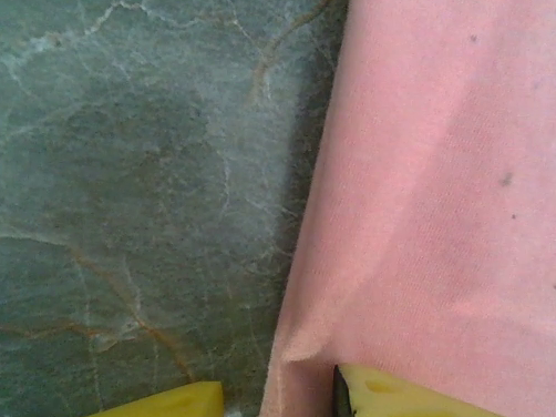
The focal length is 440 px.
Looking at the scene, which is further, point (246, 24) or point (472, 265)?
point (472, 265)

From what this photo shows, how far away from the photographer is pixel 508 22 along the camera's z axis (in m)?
0.101

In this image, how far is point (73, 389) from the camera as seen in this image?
8.2 centimetres

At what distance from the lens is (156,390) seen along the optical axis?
0.288 ft

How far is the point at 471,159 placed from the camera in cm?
10.3

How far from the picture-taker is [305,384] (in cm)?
9.5

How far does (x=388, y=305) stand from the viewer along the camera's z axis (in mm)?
101

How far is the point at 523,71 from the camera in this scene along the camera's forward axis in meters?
0.104

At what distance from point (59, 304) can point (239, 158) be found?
1.73 inches

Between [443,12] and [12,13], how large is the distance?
0.083m

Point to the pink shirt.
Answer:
(476,181)

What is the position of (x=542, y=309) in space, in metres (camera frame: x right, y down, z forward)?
(0.071, 0.027, 0.117)

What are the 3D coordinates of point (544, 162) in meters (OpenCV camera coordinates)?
(0.067, -0.011, 0.110)

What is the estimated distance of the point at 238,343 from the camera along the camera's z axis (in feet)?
0.303

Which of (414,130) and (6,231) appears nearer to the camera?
(6,231)

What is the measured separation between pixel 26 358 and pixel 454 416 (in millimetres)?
76
